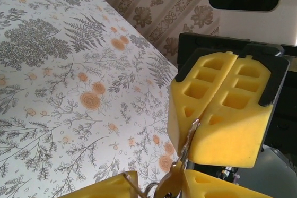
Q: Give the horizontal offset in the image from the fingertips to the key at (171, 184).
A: 5 millimeters right.
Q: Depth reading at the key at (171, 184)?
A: 89 millimeters.
